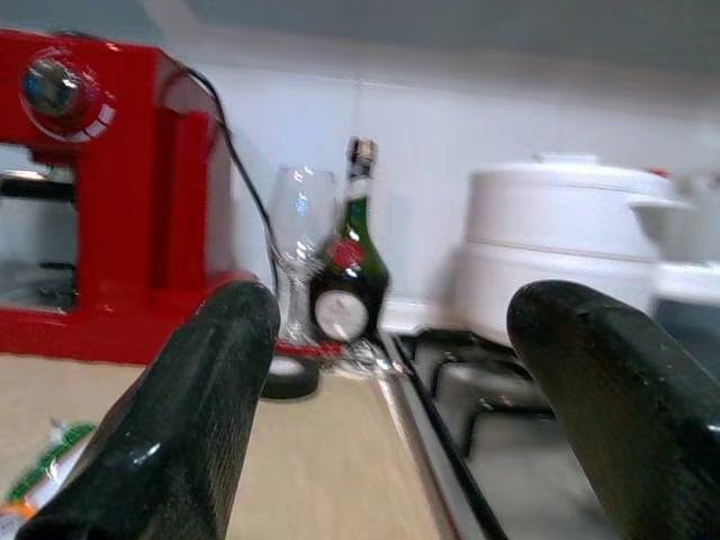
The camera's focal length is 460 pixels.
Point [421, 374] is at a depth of 43.0cm.
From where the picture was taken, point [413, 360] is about 46.8cm away.
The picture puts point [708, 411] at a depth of 5.6cm.
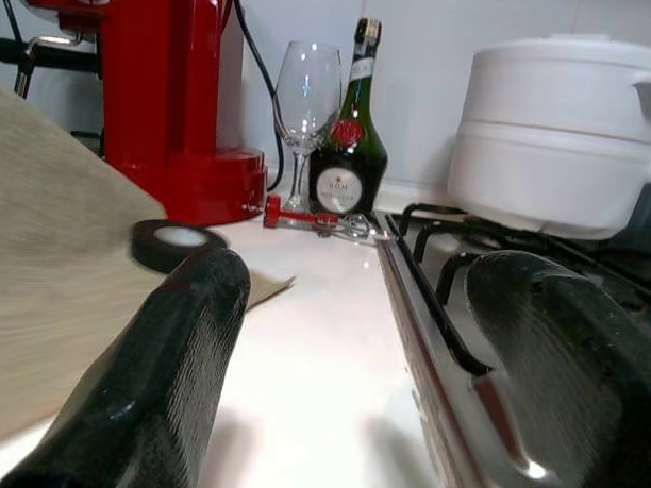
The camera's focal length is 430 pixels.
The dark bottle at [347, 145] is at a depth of 49.6cm.
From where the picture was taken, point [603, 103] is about 36.8cm away.
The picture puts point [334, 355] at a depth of 22.9cm.
